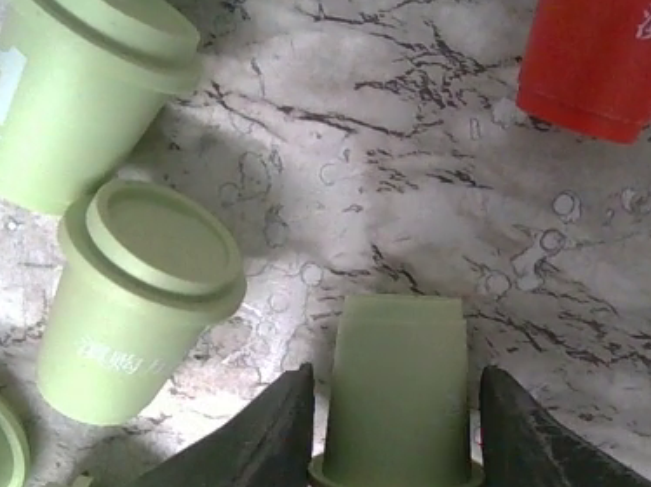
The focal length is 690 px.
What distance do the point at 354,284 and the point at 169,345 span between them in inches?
1.65

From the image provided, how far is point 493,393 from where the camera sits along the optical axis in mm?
121

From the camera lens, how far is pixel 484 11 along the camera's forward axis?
139 mm

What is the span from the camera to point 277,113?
0.149 metres

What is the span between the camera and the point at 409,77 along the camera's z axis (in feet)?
0.471

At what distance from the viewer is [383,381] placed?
13.1cm

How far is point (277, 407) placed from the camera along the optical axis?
0.118 m

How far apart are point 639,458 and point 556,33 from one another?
0.096 m

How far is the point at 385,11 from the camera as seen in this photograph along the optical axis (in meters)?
0.142

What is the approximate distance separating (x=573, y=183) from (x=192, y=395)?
9.9 centimetres

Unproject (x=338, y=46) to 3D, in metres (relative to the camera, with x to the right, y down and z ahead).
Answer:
(0.003, -0.040, 0.145)

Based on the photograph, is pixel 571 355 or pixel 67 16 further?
pixel 571 355

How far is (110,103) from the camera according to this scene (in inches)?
4.99

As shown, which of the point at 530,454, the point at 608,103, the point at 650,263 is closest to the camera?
the point at 530,454

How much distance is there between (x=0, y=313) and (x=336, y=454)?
0.089m

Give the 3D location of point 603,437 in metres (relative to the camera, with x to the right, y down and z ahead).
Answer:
(0.064, 0.044, 0.148)

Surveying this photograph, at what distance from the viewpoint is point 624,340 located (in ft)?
0.472

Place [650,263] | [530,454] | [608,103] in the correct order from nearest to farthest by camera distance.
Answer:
[530,454] → [608,103] → [650,263]

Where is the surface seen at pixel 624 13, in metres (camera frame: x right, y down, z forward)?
(0.049, -0.038, 0.109)

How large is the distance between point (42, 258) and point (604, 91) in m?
0.125

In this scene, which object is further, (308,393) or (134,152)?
(134,152)

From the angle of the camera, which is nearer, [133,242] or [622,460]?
[133,242]

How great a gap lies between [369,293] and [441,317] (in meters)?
0.020
